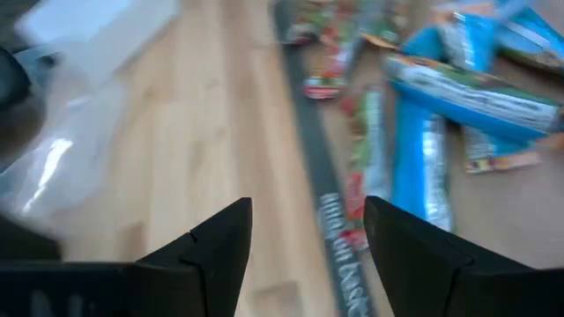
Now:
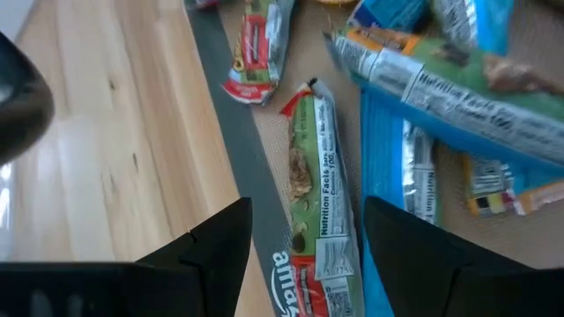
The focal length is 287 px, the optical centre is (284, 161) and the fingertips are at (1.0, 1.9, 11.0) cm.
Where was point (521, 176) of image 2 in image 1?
[499, 146]
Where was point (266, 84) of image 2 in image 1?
[336, 88]
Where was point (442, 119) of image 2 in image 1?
[450, 103]
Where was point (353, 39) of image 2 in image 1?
[399, 59]
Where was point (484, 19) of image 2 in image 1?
[475, 56]
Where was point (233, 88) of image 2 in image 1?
[310, 89]
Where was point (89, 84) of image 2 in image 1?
[190, 84]
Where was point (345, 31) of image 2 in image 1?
[393, 55]
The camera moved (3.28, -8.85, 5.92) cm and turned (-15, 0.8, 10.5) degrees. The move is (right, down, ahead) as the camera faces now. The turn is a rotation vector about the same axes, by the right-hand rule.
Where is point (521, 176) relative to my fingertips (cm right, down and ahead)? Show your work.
Match in image 1: (499, 146)
Lens distortion: small
With the camera's turn undone = (499, 146) rotated by (15, -0.8, -10.5) degrees = (494, 27)
Disparity in y = 27 - 176 = -149 px
Pixels from centre = 27 - 161 = -134 px
Depth = (focal length * move down - pixels from centre * move ahead) / disparity = (287 * (-8.85) - (-134) * 5.92) / (-149) = (-2539.95 - (-793.28)) / (-149) = -1746.67 / (-149) = 11.7 cm
Right of the camera = (x - centre x) * depth / focal length = (521 - 284) * 11.7 / 287 = 9.7 cm
Down from the camera = (y - centre y) * depth / focal length = (176 - 161) * 11.7 / 287 = 0.6 cm
Offset = (right, down, depth) - fingertips = (9.7, 0.6, 11.7) - (1.0, 1.9, 11.0) = (8.7, -1.3, 0.7) cm
Between the fingers? no
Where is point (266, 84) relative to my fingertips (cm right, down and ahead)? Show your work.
Match in image 1: (336, 88)
Lens distortion: small
With the camera's turn undone = (336, 88) rotated by (15, -0.8, -10.5) degrees = (314, -8)
Disparity in y = -8 - 84 = -92 px
Pixels from centre = -8 - 161 = -169 px
Depth = (focal length * move down - pixels from centre * move ahead) / disparity = (287 * (-8.85) - (-169) * 5.92) / (-92) = (-2539.95 - (-1000.48)) / (-92) = -1539.47 / (-92) = 16.7 cm
Right of the camera = (x - centre x) * depth / focal length = (266 - 284) * 16.7 / 287 = -1.0 cm
Down from the camera = (y - centre y) * depth / focal length = (84 - 161) * 16.7 / 287 = -4.5 cm
Offset = (right, down, depth) - fingertips = (-1.0, -4.5, 16.7) - (1.0, 1.9, 11.0) = (-2.0, -6.4, 5.7) cm
Between the fingers? no
